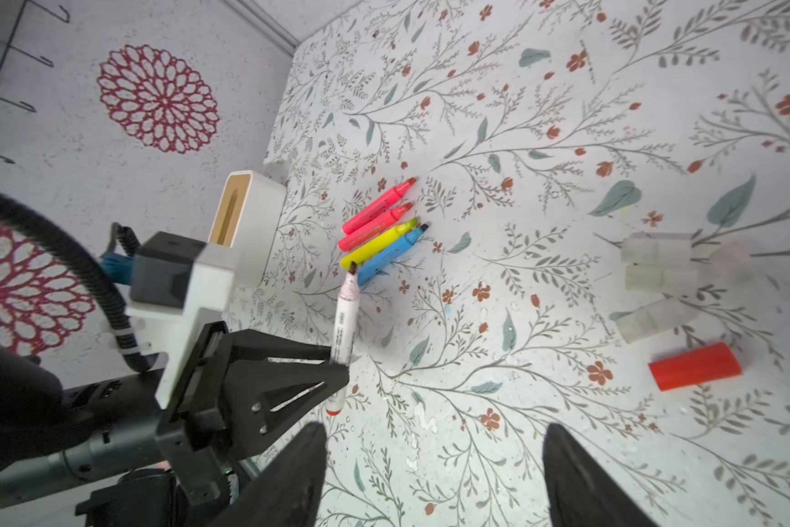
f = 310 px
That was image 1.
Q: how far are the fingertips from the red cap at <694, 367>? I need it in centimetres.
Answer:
16.1 cm
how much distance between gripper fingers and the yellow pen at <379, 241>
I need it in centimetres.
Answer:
27.2 cm
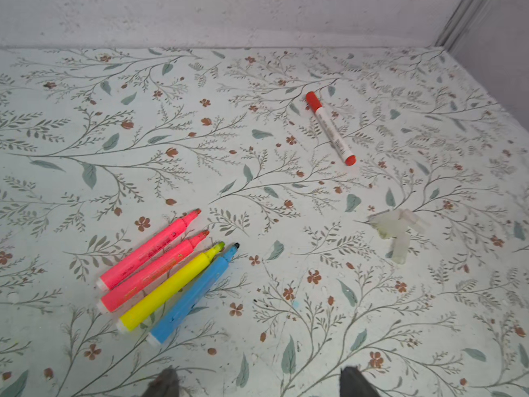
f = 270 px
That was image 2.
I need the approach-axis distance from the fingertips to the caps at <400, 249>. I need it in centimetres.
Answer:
21.9 cm
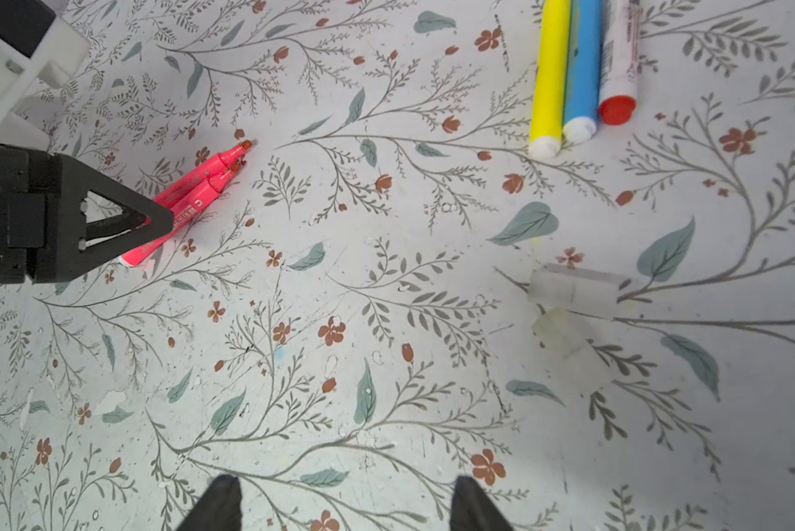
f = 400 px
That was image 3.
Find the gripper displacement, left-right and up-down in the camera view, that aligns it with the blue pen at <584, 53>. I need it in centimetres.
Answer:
right by 13.1 cm, up by 8.6 cm
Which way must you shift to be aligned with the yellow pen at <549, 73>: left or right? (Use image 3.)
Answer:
right
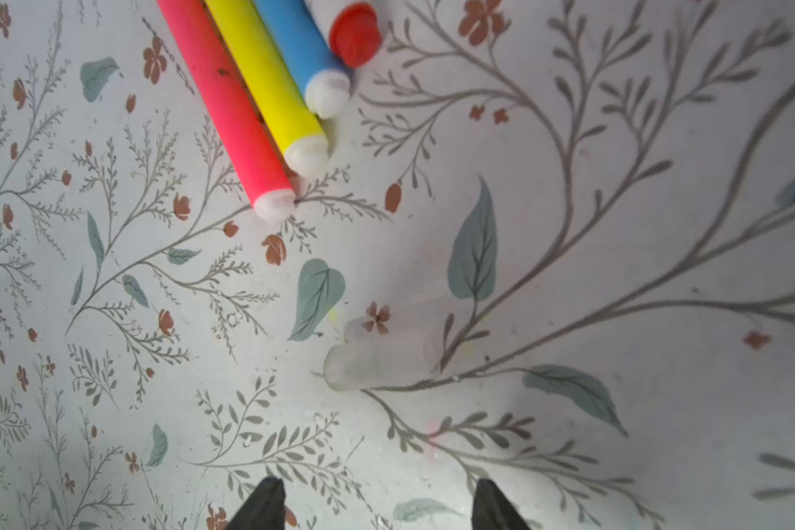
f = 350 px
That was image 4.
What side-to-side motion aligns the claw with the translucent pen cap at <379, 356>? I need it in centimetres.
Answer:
right by 0.2 cm
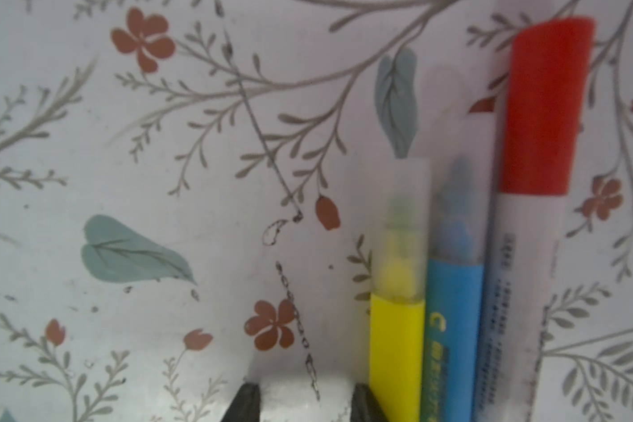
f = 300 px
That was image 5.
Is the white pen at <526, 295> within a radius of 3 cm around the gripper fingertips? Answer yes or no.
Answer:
no
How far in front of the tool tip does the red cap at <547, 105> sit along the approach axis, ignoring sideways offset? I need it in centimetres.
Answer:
1.5 cm
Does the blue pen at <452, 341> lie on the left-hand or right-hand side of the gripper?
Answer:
right
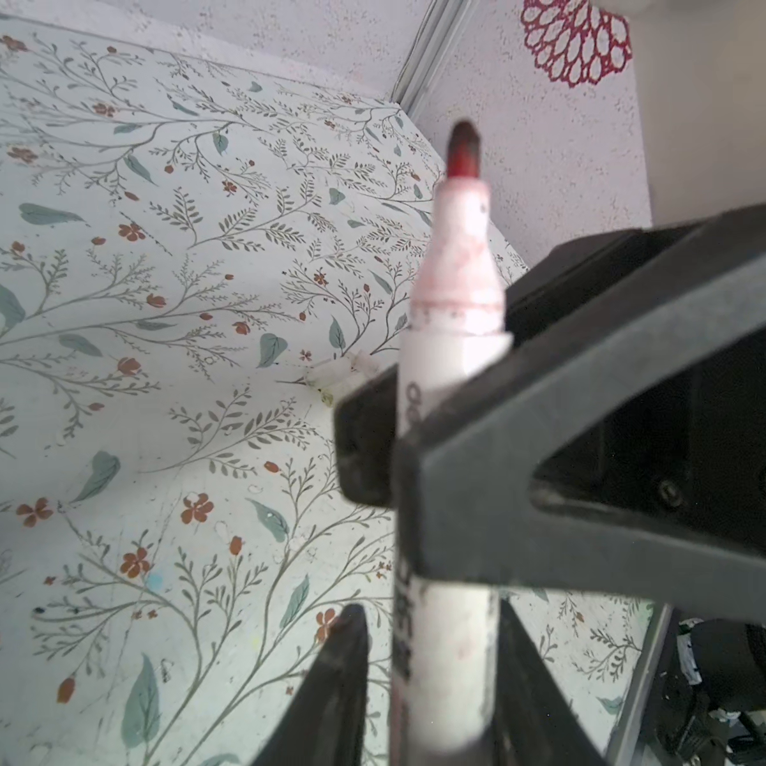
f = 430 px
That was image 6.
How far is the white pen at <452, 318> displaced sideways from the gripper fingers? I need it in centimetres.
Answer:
right by 0.3 cm
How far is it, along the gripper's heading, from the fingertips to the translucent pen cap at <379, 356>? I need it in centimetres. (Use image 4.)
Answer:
3.9 cm
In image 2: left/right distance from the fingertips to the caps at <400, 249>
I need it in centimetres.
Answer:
right by 17.2 cm
